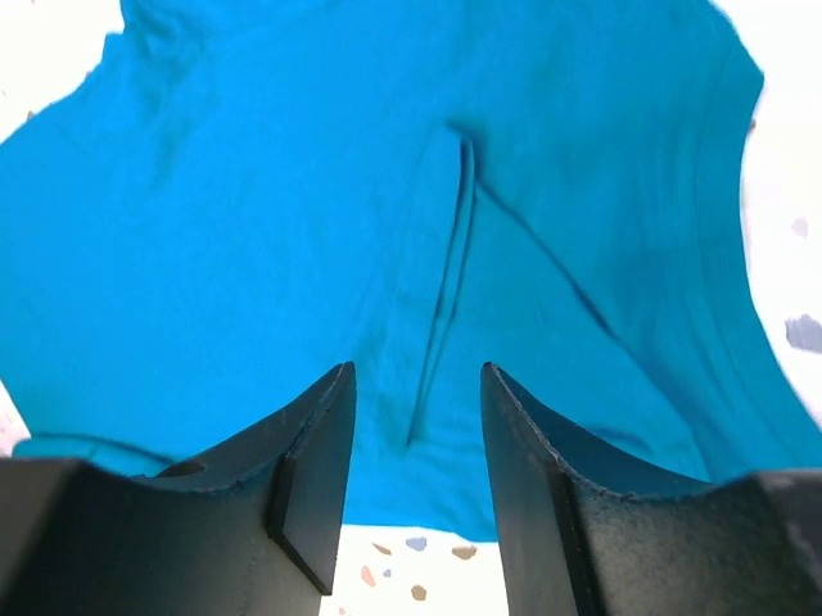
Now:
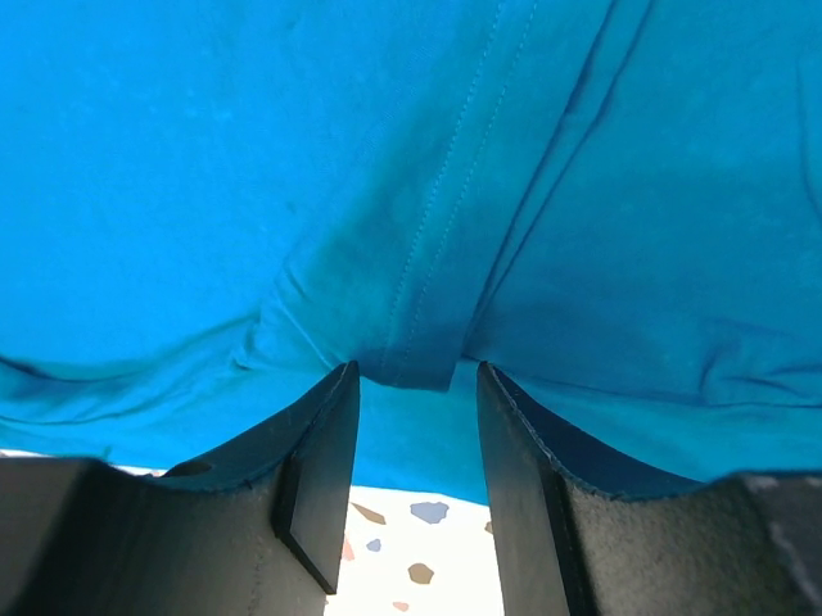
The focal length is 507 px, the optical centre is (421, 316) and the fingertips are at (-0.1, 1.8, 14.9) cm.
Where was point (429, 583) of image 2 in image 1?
[424, 599]
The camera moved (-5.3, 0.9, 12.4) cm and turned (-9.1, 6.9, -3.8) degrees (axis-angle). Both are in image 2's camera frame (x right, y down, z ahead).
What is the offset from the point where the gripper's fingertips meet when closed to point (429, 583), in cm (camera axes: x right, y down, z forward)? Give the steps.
In image 1: (424, 599)
Lens distortion: small
With the camera's turn undone = (424, 599) rotated by (9.1, -6.9, 3.8) degrees = (349, 501)
Parallax in y = 501 - 583 = -82 px
Pixels from centre = 501 - 316 = 185 px
Depth = (focal length * move down - pixels from centre * move ahead) / parallax = (507 * 0.9 - 185 * 12.4) / (-82) = (456.3 - 2294) / (-82) = -1837.7 / (-82) = 22.4 cm
Right of the camera ~ 0.4 cm
Down from the camera ~ 12.0 cm
Offset = (right, down, depth) - fingertips = (0.4, 12.0, 22.4) - (-0.1, 1.8, 14.9) = (0.5, 10.2, 7.5) cm
Between the fingers? no
